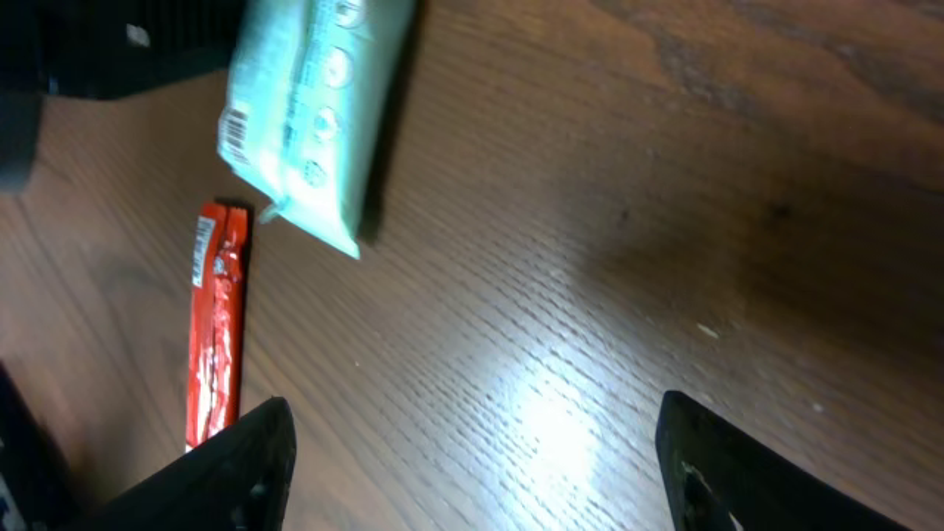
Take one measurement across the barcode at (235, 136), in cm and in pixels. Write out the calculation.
Real span ≈ 1.8 cm
Opposite edges: (235, 109), (235, 155)
Span in pixels = 155 - 109 = 46 px
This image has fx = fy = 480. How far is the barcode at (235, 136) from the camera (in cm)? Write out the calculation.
Depth = focal length × real span / span in pixels = 480 × 1.8 / 46 = 18.8 cm
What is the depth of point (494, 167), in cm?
15.7
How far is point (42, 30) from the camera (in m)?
0.127
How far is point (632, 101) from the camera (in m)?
0.134
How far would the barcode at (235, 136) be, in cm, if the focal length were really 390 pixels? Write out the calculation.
Depth = focal length × real span / span in pixels = 390 × 1.8 / 46 = 15.3 cm
